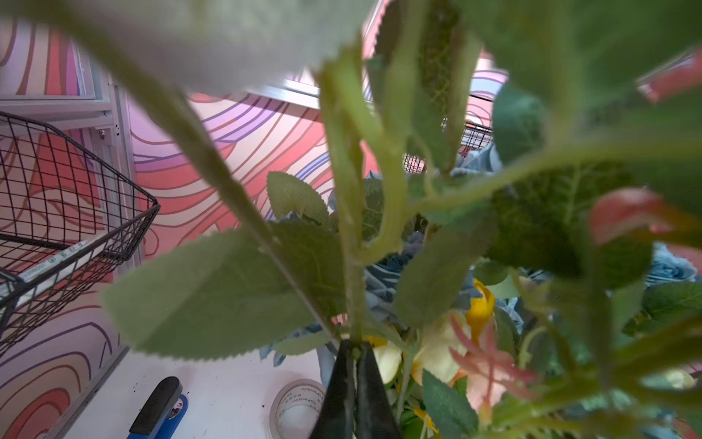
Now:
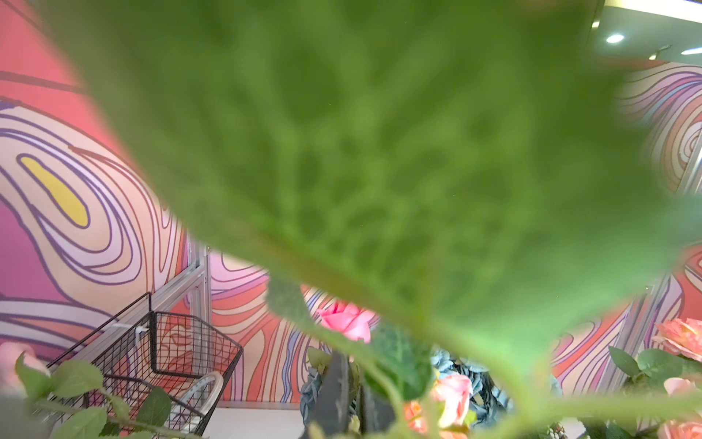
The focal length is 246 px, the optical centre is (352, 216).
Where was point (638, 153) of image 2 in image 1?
out of view
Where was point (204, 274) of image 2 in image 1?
[114, 120]
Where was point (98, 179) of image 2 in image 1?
out of view
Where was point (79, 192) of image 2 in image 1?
out of view
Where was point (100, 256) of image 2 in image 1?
out of view
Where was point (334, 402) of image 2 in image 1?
moved
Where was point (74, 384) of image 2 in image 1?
out of view
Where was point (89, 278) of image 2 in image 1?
out of view
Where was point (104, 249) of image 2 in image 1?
out of view
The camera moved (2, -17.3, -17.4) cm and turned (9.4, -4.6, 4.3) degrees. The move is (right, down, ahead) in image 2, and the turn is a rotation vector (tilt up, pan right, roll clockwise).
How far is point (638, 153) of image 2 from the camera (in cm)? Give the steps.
Same point in image 1: out of view, so can't triangulate
Estimated depth ≈ 5.0 cm
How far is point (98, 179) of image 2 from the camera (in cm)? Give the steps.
Same point in image 1: out of view, so can't triangulate
Estimated depth ≈ 31.4 cm
